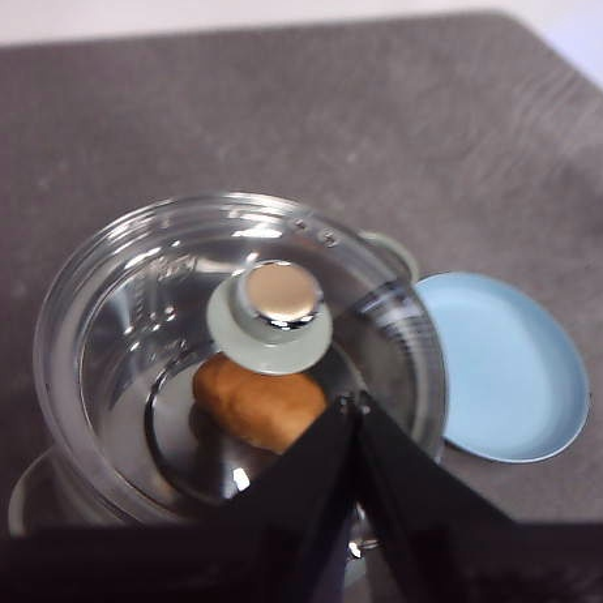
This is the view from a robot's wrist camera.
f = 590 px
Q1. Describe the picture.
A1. A black gripper is over a clear-lidded pot holding a brown, bread-like item, with a light blue plate beside it on a dark grey surface.

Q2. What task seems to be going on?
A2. The gripper seems to be handling a pot with a clear lid and a brown, bread-like item inside.

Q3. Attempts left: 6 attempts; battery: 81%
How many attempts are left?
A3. 6 attempts

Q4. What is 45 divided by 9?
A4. 5

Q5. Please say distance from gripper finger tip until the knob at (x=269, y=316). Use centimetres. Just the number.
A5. 18.5

